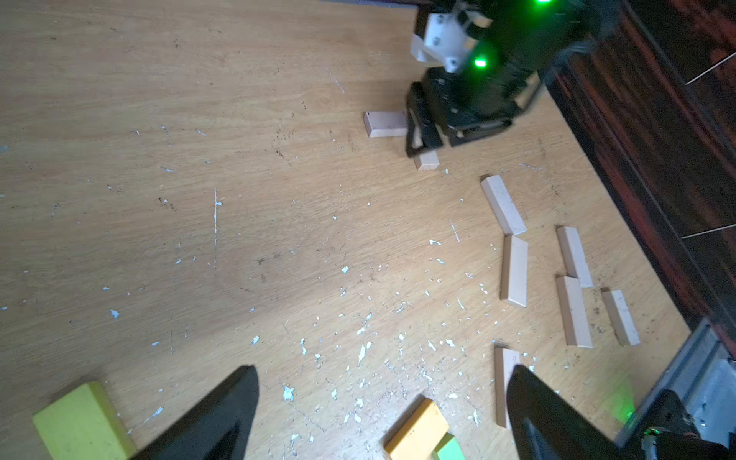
**Check the distance from my fingertips to the green block at 448,444. (Unit: metres)**
0.219m

**Which direction along each gripper axis, and how far, to get the fingertips on the yellow block at 80,428? (Unit: metres)**
left 0.198m, down 0.098m, forward 0.036m

